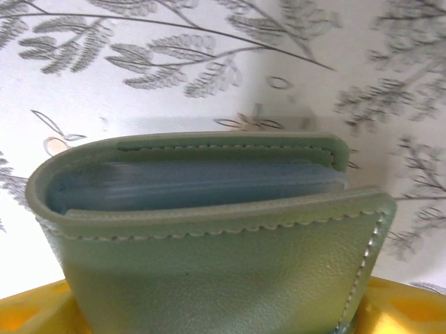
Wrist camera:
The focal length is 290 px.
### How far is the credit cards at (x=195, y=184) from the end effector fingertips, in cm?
4.1 cm

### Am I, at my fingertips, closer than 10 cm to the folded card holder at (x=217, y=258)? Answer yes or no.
Yes

